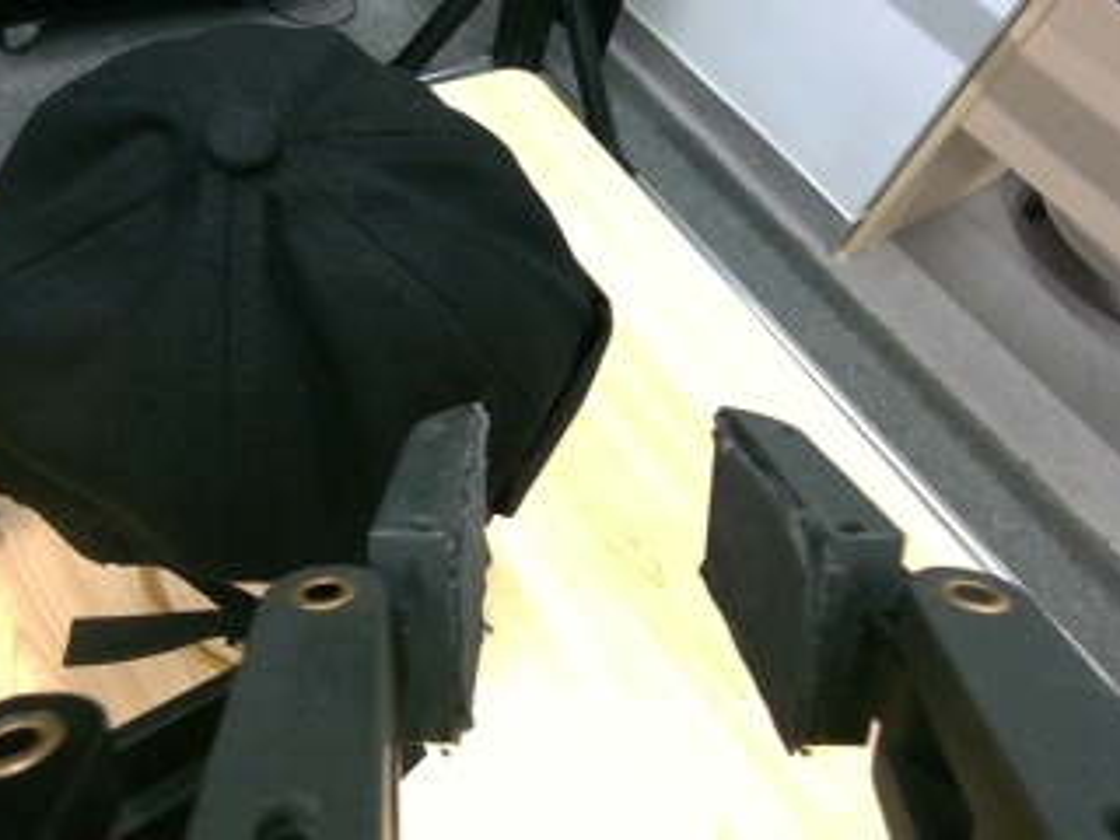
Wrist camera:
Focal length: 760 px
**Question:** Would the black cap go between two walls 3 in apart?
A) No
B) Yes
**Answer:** A

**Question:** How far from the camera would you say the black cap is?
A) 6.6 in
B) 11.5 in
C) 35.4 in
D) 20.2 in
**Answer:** A

